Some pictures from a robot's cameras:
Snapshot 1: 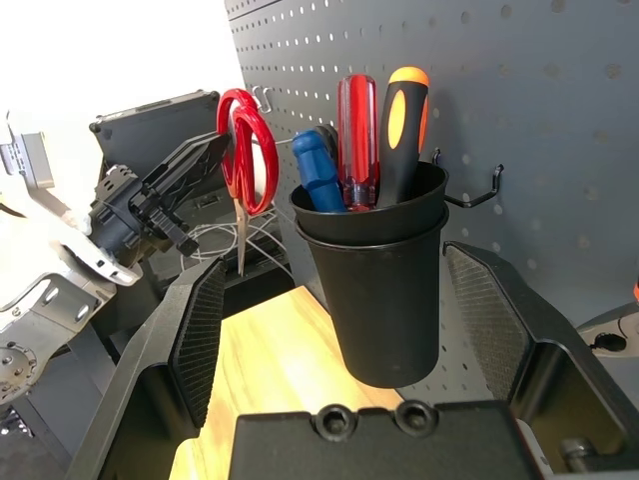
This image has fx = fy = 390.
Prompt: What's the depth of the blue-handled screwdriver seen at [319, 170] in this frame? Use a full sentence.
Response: Measured from the camera, the blue-handled screwdriver seen at [319, 170] is 9.7 inches away.

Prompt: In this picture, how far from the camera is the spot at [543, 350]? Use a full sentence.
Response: From where the picture was taken, the spot at [543, 350] is about 3.2 inches away.

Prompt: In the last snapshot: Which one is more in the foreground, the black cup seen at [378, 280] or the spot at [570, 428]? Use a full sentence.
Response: Between the spot at [570, 428] and the black cup seen at [378, 280], the nearer to the camera turns out to be the spot at [570, 428].

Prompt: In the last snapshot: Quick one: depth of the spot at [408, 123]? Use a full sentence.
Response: In camera coordinates, the spot at [408, 123] has a depth of 9.2 inches.

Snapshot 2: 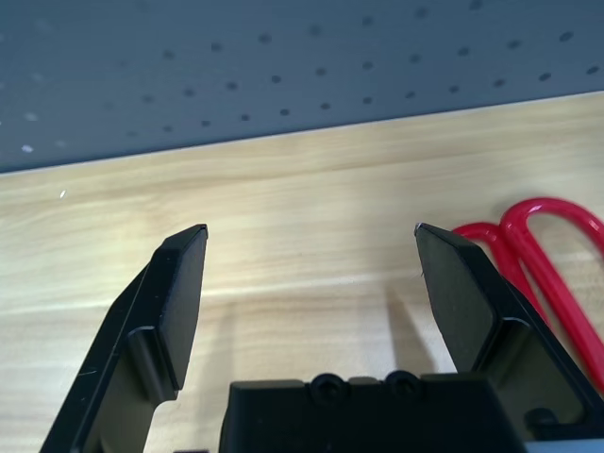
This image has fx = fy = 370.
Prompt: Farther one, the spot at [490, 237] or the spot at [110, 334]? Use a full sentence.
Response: Between the spot at [490, 237] and the spot at [110, 334], the one lying at greater depth is the spot at [490, 237].

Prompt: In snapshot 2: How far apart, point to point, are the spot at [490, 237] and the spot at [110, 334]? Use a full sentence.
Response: The distance from the spot at [490, 237] to the spot at [110, 334] is 6.5 inches.

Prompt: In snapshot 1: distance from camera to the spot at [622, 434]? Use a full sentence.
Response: Measured from the camera, the spot at [622, 434] is 2.5 inches away.

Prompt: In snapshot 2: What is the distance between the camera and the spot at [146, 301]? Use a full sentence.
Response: The range from the camera to the spot at [146, 301] is 3.4 inches.

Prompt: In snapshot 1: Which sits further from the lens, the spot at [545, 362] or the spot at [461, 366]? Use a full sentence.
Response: Of the pair the spot at [461, 366] and the spot at [545, 362], the one farther out is the spot at [461, 366].

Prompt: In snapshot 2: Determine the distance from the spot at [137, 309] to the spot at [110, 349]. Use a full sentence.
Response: Measured in 3D, the distance from the spot at [137, 309] to the spot at [110, 349] is 0.4 inches.

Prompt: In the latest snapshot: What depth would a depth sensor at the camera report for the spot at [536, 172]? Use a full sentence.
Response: The distance from the camera to the spot at [536, 172] is 7.6 inches.

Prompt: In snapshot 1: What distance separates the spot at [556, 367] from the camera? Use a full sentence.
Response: The range from the camera to the spot at [556, 367] is 3.1 inches.

